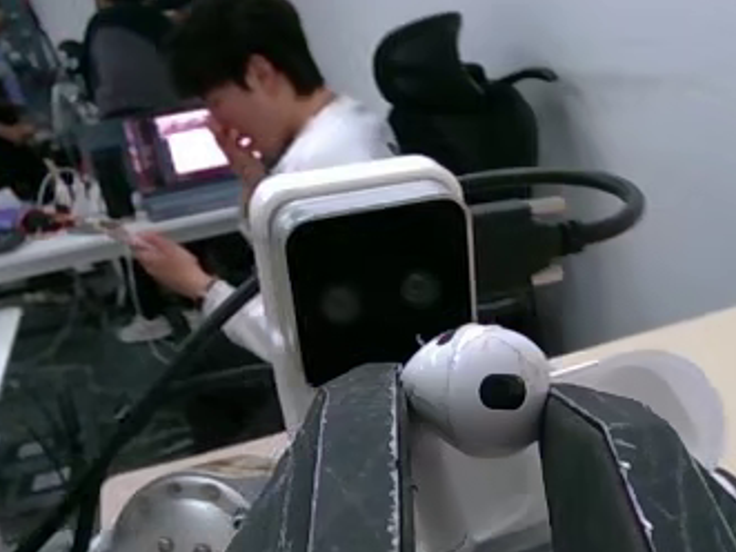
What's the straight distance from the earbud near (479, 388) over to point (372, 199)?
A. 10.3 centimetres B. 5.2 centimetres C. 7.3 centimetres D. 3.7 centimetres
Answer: A
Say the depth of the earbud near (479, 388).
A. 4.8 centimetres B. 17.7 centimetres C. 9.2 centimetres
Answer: C
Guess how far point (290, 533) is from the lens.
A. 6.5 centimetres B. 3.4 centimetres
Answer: A
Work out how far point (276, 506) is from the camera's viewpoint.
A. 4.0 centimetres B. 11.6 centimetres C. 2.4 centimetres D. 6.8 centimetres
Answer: D
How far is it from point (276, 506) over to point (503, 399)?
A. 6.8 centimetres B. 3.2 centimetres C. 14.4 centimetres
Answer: B
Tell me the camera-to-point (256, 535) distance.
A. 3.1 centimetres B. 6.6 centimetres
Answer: B
